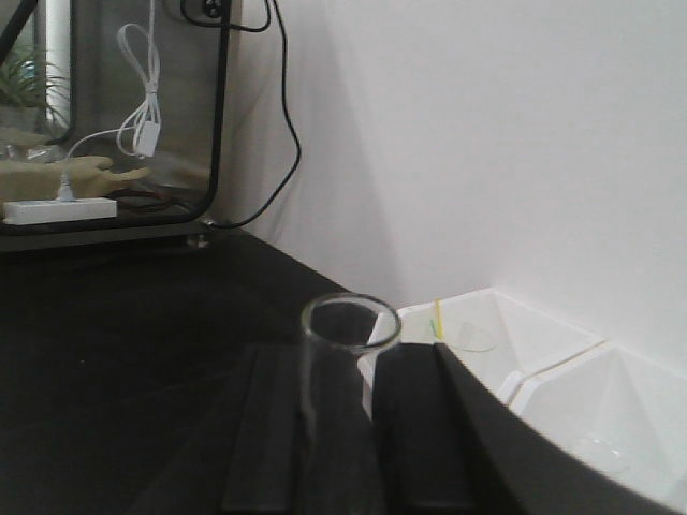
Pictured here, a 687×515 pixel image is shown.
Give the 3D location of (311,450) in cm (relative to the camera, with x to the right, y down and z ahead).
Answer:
(-0.5, 3.4, 8.8)

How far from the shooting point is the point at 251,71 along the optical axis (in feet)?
3.57

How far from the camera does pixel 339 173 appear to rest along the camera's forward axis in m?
0.94

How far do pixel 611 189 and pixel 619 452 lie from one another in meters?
0.29

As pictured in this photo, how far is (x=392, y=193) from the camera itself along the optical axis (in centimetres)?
85.3

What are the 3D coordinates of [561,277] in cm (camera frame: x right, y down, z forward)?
(26.6, 4.4, 65.6)

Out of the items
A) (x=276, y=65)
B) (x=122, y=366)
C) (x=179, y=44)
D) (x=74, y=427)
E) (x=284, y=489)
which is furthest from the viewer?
(x=276, y=65)

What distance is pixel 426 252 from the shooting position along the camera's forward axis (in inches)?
31.90

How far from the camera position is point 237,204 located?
3.810 ft

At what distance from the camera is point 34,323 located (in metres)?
0.68

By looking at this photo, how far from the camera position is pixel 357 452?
0.09 m

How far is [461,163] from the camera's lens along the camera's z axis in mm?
754

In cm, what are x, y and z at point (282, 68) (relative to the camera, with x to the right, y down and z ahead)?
(-11.6, -32.7, 100.3)

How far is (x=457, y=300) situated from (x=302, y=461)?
60.1 cm

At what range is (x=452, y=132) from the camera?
761 millimetres

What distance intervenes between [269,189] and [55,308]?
1.533 feet

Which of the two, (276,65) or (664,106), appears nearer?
(664,106)

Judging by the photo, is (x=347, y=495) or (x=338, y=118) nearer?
(x=347, y=495)

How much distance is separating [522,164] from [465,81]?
0.488ft

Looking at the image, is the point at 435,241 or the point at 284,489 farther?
the point at 435,241

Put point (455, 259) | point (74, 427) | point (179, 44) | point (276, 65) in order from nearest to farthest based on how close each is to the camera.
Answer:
point (74, 427) < point (455, 259) < point (179, 44) < point (276, 65)

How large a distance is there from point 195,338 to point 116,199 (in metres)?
0.40

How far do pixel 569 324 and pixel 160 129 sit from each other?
2.353 feet
